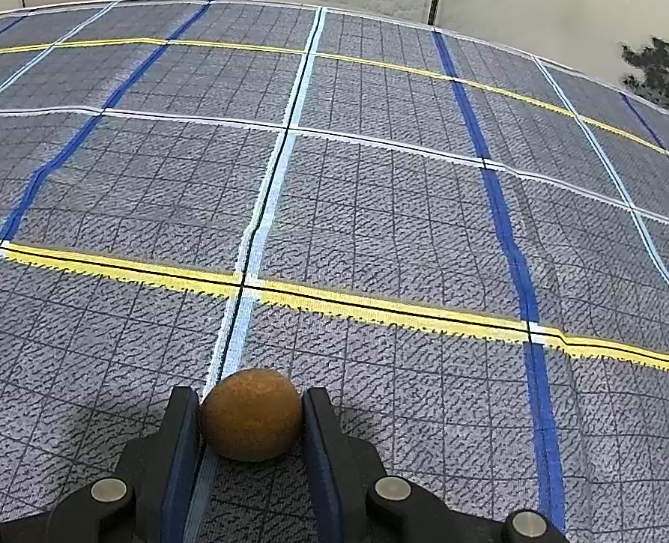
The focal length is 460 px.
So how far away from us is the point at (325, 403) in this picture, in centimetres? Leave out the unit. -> 10.7
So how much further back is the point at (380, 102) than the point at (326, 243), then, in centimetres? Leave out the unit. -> 8.4
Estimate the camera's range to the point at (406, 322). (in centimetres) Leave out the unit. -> 15.4
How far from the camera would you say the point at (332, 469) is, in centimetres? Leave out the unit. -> 8.4
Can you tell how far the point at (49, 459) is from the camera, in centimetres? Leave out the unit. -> 10.3
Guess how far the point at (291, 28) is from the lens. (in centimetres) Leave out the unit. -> 33.1
